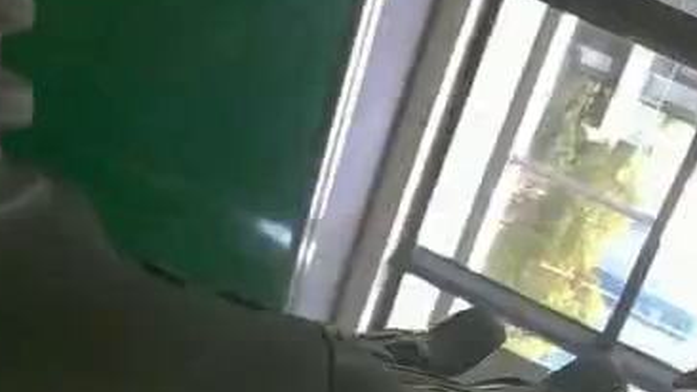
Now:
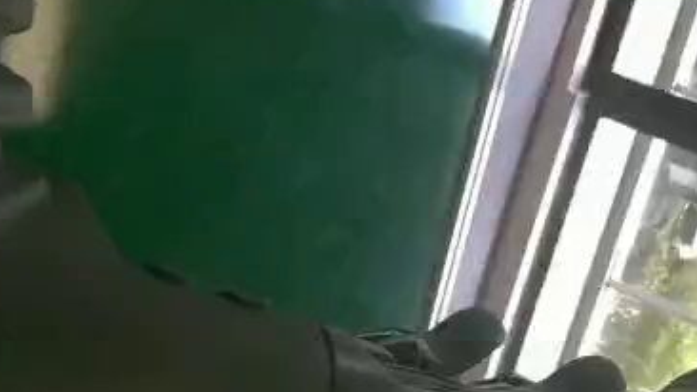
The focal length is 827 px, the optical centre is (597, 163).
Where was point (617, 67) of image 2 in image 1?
out of view
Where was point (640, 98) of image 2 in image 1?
out of view
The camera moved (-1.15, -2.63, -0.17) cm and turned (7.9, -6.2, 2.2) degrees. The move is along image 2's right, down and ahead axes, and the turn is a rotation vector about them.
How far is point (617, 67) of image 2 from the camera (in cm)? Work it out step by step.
Same point in image 1: out of view, so can't triangulate
Depth by eye ≈ 310.7 cm
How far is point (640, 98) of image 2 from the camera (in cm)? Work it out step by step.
Same point in image 1: out of view, so can't triangulate
Depth by eye ≈ 307.4 cm
